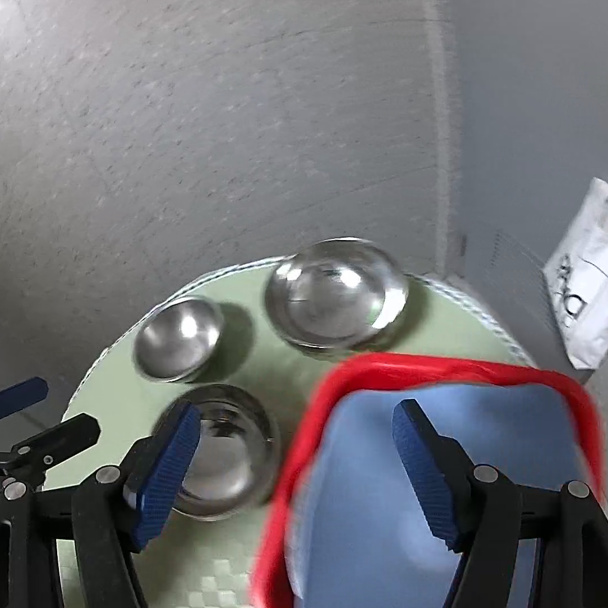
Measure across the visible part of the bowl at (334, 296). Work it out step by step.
True size: about 14.9 cm
Opposite edges: (274, 328), (395, 264)
Apparent size = sqrt((395 - 274)^2 + (328 - 264)^2) = 137 px
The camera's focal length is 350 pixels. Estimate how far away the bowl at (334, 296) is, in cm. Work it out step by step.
Depth = focal length * true size / apparent size = 350 * 14.9 / 137 = 38.1 cm
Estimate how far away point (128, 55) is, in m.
0.628
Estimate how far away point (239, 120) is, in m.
0.879
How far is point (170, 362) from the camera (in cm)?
40.6
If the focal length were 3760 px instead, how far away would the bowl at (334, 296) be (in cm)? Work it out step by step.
Depth = focal length * true size / apparent size = 3760 * 14.9 / 137 = 408.9 cm
